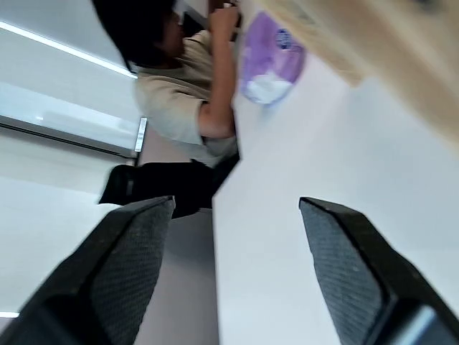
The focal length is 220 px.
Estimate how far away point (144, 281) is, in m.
0.075
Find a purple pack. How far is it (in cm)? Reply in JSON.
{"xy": [269, 62], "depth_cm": 32.0}
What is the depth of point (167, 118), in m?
0.651
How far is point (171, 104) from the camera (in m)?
0.630
